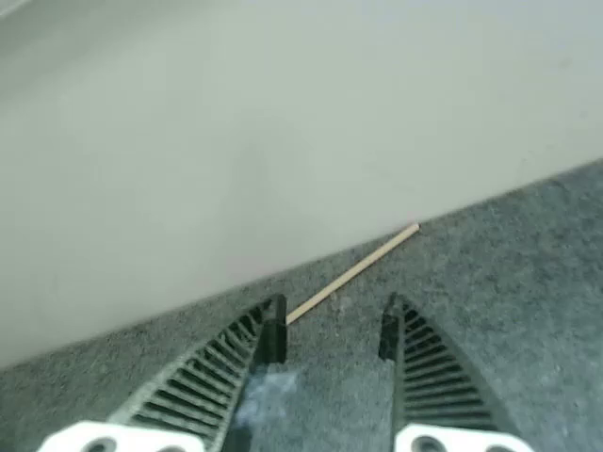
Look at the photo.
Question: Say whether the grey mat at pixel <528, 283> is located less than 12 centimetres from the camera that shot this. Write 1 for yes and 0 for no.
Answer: 0

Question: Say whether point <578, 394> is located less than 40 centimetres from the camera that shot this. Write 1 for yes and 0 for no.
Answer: 1

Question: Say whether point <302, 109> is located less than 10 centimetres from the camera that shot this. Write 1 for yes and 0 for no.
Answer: 0

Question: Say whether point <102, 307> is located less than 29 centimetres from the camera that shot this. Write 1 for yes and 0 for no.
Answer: 0

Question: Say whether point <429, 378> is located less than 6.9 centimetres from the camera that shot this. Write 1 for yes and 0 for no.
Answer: 0

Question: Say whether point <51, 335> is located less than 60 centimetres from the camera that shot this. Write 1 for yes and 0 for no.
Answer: 1

